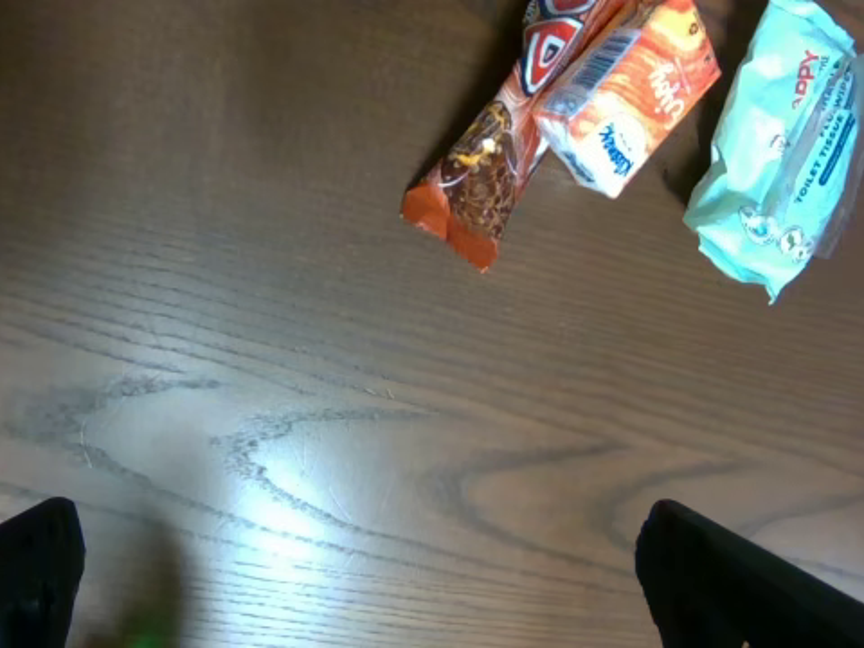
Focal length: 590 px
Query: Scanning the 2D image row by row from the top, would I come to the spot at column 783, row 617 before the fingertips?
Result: No.
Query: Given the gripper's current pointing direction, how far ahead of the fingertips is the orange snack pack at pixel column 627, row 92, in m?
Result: 0.184 m from the fingertips.
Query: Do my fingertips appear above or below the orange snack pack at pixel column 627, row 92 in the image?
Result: The fingertips appear below the orange snack pack at pixel column 627, row 92 in the image.
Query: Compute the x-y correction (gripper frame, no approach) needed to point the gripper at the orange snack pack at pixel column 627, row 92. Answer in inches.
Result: The sideways and vertical offset from the gripper's axis to the orange snack pack at pixel column 627, row 92 is 4.3 in right and 2.1 in up.
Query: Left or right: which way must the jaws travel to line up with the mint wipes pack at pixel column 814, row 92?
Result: For the mint wipes pack at pixel column 814, row 92, it's right.
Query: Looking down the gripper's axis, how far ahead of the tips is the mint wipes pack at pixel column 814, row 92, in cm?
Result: About 19.8 cm, forward only.
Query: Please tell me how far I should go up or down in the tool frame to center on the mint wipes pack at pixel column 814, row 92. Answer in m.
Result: The up/down offset of the mint wipes pack at pixel column 814, row 92 from the tool axis, in the gripper's own frame, is 0.052 m up.
